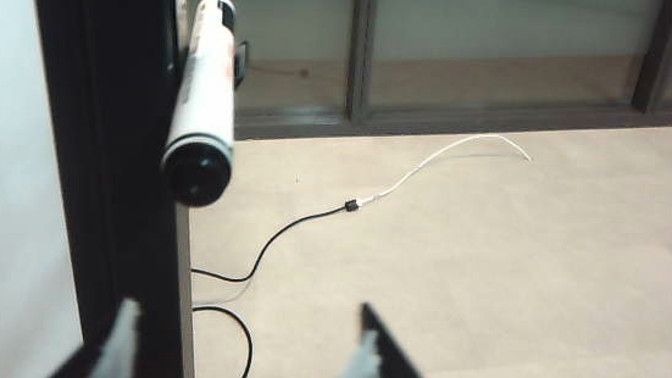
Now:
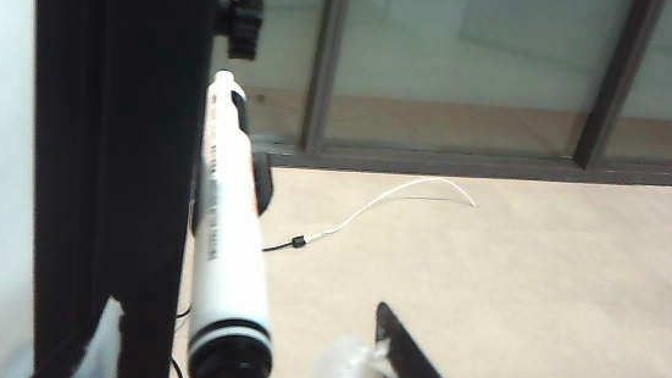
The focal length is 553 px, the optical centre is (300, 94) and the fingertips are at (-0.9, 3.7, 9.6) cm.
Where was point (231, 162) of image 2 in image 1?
[211, 46]
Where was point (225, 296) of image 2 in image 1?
[194, 122]
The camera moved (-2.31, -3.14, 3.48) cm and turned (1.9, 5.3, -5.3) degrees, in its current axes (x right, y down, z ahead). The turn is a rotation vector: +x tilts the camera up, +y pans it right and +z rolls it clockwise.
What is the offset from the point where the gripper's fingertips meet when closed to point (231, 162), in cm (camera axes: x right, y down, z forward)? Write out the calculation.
In image 1: (211, 46)
Lens distortion: small
With the camera's turn undone = (211, 46) rotated by (-1.9, -5.3, 5.3) degrees = (162, 53)
Parallax in y = 53 − 162 = -109 px
Pixels from centre = 53 − 94 = -41 px
Depth = (focal length × move down − pixels from centre × move ahead) / parallax = (553 × (-3.14) − (-41) × 3.48) / (-109) = (-1736.42 − (-142.68)) / (-109) = -1593.74 / (-109) = 14.6 cm
Right of the camera = (x − centre x) × depth / focal length = (231 − 300) × 14.6 / 553 = -1.8 cm
Down from the camera = (y − centre y) × depth / focal length = (162 − 94) × 14.6 / 553 = 1.8 cm
Offset = (right, down, depth) − fingertips = (-1.8, 1.8, 14.6) − (-0.9, 3.7, 9.6) = (-0.9, -1.9, 5.0) cm
Between the fingers? no
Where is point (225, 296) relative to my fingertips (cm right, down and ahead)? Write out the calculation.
In image 1: (194, 122)
Lens distortion: small
With the camera's turn undone = (194, 122) rotated by (-1.9, -5.3, 5.3) degrees = (137, 129)
Parallax in y = 129 − 296 = -167 px
Pixels from centre = 129 − 94 = 35 px
Depth = (focal length × move down − pixels from centre × move ahead) / parallax = (553 × (-3.14) − 35 × 3.48) / (-167) = (-1736.42 − 121.8) / (-167) = -1858.22 / (-167) = 11.1 cm
Right of the camera = (x − centre x) × depth / focal length = (225 − 300) × 11.1 / 553 = -1.5 cm
Down from the camera = (y − centre y) × depth / focal length = (296 − 94) × 11.1 / 553 = 4.1 cm
Offset = (right, down, depth) − fingertips = (-1.5, 4.1, 11.1) − (-0.9, 3.7, 9.6) = (-0.6, 0.4, 1.5) cm
Between the fingers? maybe
